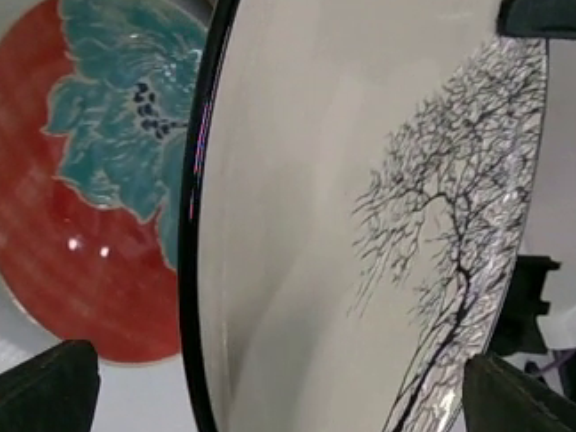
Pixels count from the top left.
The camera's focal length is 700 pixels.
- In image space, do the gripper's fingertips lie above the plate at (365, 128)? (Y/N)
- N
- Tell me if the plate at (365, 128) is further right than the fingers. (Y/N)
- Y
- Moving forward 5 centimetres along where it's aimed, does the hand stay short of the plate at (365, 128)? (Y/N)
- Y
